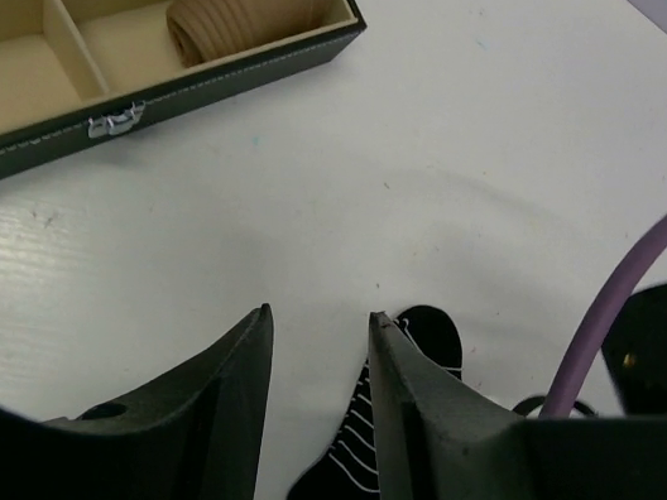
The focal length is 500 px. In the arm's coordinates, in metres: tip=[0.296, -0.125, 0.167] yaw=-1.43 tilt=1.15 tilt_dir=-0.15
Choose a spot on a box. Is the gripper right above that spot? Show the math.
Box: pixel (58, 62)
Going straight down, the gripper lands at: (181, 333)
Offset right in the image ~ -0.076 m
Offset up in the image ~ 0.138 m
Image right, in the arm's axes = (cos(yaw), sin(yaw)) = (cos(-1.43), sin(-1.43)) = (0.140, -0.990)
Image up, in the arm's axes = (-sin(yaw), cos(yaw)) = (0.990, 0.140)
Move = offset right * image right + offset up * image up = -0.076 * (0.140, -0.990) + 0.138 * (0.990, 0.140) = (0.126, 0.095) m
New position = tip + move = (0.296, -0.125) + (0.126, 0.095) = (0.422, -0.030) m
Length of the move = sqrt(0.126**2 + 0.095**2) = 0.158 m
Lined up (within 0.02 m)? 0.158 >= 0.02, so no
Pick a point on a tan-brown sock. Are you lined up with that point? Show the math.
Tan-brown sock: pixel (233, 9)
Going straight down, the gripper lands at: (181, 333)
Offset right in the image ~ 0.000 m
Offset up in the image ~ 0.172 m
Image right, in the arm's axes = (cos(yaw), sin(yaw)) = (cos(-1.43), sin(-1.43)) = (0.140, -0.990)
Image up, in the arm's axes = (-sin(yaw), cos(yaw)) = (0.990, 0.140)
Move = offset right * image right + offset up * image up = 0.000 * (0.140, -0.990) + 0.172 * (0.990, 0.140) = (0.170, 0.024) m
New position = tip + move = (0.296, -0.125) + (0.170, 0.024) = (0.466, -0.101) m
Length of the move = sqrt(0.170**2 + 0.024**2) = 0.172 m
Lined up (within 0.02 m)? 0.172 >= 0.02, so no
